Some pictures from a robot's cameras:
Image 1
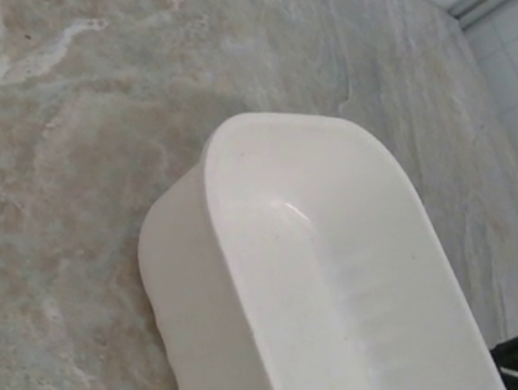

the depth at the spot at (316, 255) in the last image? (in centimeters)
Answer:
34
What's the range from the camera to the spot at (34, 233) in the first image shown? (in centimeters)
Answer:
22
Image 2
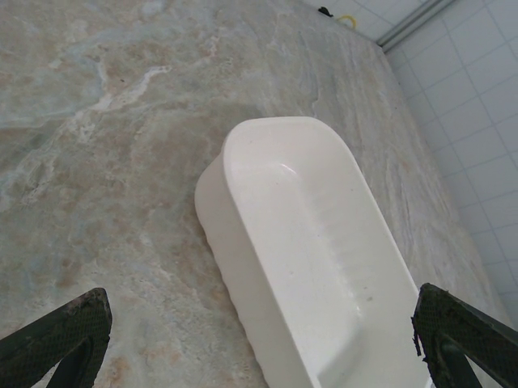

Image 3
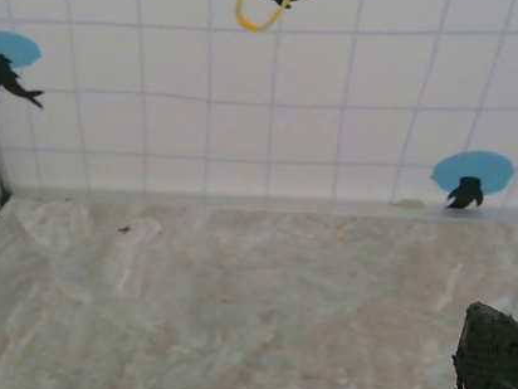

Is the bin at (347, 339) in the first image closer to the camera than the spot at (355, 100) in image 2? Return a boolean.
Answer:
True
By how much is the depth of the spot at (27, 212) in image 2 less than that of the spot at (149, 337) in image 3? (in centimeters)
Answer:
23
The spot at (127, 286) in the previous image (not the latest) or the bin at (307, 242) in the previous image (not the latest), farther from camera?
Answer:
bin at (307, 242) in the previous image (not the latest)
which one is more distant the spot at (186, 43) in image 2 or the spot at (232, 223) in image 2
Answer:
spot at (186, 43) in image 2
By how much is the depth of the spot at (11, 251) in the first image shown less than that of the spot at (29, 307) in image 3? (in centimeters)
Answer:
21
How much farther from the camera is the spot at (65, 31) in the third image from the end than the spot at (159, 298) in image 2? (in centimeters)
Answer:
7
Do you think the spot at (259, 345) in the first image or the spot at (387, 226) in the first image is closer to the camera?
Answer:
spot at (259, 345) in the first image
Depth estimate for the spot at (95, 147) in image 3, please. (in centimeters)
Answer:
57
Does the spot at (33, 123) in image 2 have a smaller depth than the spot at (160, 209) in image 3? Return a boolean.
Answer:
True
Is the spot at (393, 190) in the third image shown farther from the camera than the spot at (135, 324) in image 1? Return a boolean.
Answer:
True
